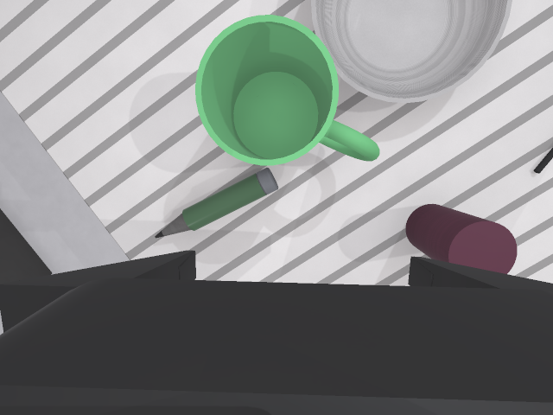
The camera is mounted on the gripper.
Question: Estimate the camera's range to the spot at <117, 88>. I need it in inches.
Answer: About 9.3 in

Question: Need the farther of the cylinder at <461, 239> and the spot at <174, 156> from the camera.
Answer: The spot at <174, 156>

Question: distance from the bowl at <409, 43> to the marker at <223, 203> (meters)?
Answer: About 0.177 m

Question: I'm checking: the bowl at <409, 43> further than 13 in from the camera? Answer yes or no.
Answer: No

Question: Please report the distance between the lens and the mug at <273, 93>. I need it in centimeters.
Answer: About 22.6 cm

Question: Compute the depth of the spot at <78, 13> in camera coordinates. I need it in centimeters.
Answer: About 22.8 cm

